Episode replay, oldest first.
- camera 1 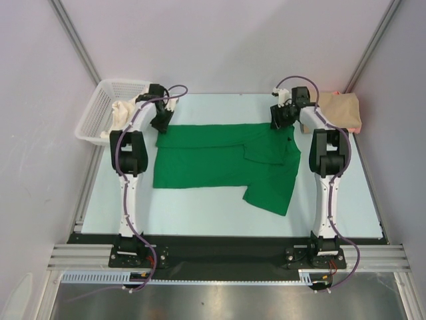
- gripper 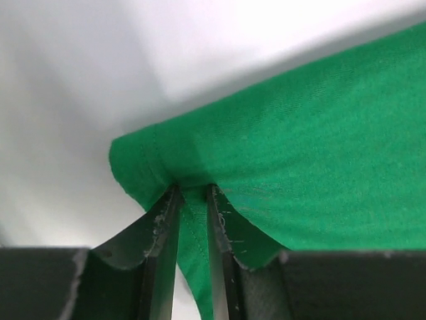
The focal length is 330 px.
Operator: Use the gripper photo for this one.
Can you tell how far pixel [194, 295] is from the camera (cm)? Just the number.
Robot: 18.3
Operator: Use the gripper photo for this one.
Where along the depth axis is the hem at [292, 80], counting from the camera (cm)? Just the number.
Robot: 11.8
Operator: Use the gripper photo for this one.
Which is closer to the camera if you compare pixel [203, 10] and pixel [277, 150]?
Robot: pixel [203, 10]
